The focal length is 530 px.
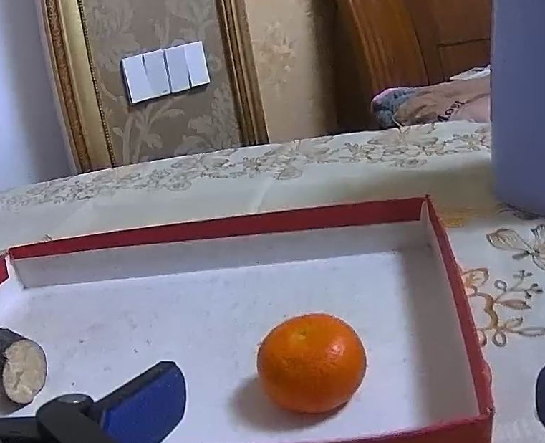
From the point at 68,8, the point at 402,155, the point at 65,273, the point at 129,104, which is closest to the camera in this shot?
the point at 65,273

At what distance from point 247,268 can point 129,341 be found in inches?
3.63

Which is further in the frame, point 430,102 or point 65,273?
point 430,102

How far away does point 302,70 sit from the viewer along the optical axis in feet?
4.018

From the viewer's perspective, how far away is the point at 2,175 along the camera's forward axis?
97.3cm

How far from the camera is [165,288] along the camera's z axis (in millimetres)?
344

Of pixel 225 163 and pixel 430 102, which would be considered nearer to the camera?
pixel 225 163

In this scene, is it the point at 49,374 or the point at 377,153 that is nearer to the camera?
the point at 49,374

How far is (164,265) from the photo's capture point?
35.9 cm

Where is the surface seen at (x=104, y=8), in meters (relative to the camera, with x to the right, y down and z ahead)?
(-0.330, -0.398, 0.927)

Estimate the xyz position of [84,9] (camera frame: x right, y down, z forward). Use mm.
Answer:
(-365, -392, 906)

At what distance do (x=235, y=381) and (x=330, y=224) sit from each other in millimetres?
126

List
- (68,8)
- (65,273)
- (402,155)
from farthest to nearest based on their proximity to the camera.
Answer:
(68,8) → (402,155) → (65,273)

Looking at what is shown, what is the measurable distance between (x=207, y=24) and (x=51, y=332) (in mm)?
863

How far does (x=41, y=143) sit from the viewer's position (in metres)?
1.010

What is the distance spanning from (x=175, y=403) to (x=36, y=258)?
0.296 metres

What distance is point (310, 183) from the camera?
490mm

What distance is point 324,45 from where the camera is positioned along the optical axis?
49.01 inches

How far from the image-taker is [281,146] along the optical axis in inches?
24.87

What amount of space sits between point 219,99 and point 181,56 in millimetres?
127

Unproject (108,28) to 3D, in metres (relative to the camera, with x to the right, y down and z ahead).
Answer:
(-0.321, -0.363, 0.940)

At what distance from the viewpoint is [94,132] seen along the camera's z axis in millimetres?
961

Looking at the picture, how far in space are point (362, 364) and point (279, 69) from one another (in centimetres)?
106.7
